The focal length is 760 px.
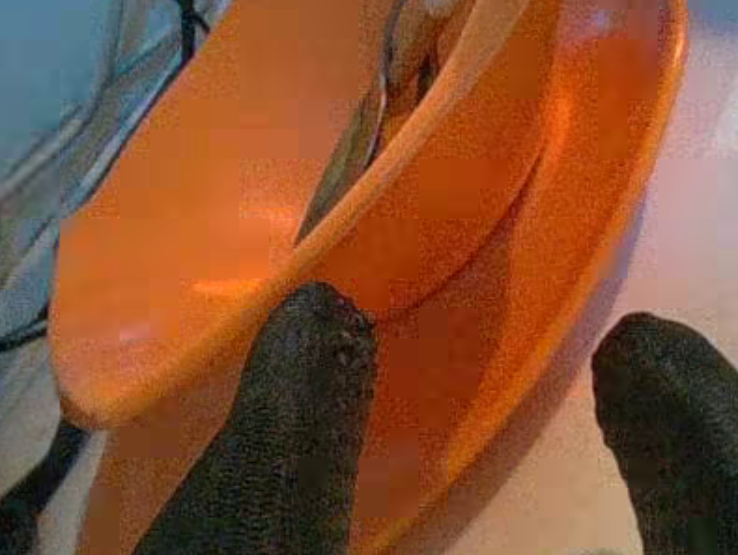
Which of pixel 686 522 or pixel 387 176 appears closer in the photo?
pixel 686 522

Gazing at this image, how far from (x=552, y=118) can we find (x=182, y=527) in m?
0.149

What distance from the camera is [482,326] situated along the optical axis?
172 millimetres

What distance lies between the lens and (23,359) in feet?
1.517

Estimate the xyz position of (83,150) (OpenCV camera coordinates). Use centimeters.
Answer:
(-16.1, -7.1, 44.6)

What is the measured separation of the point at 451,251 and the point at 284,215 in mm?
100

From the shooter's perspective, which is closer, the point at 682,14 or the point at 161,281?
the point at 682,14

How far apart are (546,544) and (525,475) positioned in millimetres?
14

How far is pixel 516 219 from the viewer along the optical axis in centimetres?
18.3

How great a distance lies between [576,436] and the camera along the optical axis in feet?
0.447

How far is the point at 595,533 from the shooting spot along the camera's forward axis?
0.124 m

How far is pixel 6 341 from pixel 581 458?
1.334ft

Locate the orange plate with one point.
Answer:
(606, 105)

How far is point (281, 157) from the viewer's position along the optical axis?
25.9 cm

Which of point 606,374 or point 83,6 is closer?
point 606,374

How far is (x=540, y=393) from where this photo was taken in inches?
5.77

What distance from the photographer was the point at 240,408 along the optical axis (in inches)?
3.07

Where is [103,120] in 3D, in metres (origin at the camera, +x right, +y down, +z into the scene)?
(-0.149, -0.087, 0.443)
